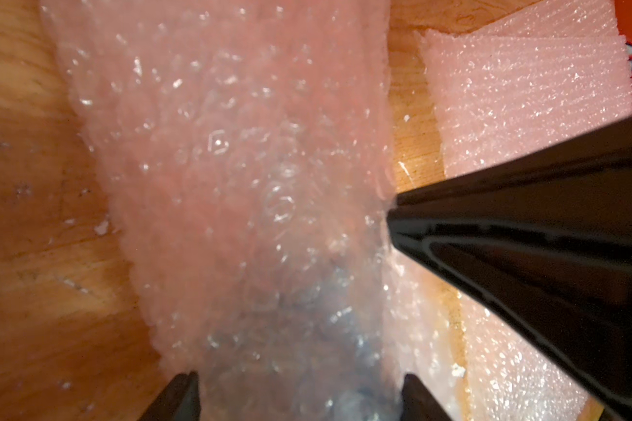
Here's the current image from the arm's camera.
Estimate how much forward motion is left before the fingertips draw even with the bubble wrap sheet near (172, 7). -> 4.9 cm
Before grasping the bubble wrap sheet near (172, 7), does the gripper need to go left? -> yep
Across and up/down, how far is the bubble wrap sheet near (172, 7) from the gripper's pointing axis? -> 3.7 cm to the left, 9.4 cm up
